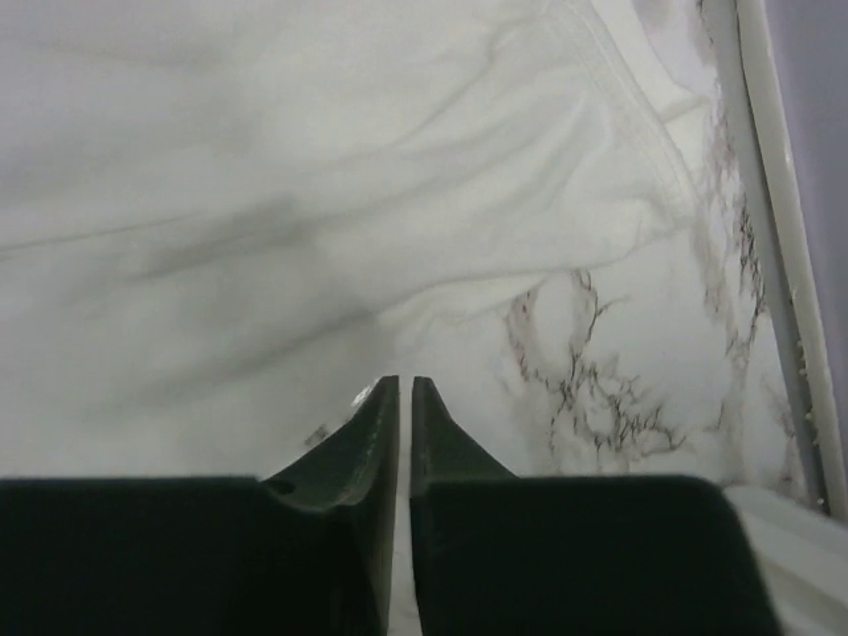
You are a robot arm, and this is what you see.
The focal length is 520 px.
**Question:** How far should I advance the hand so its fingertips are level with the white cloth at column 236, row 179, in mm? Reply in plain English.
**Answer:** Ignoring sideways offset, the white cloth at column 236, row 179 is ahead of the fingertips along the gripper's axis by 48 mm.

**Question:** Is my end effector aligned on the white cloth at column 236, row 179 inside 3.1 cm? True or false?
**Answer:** false

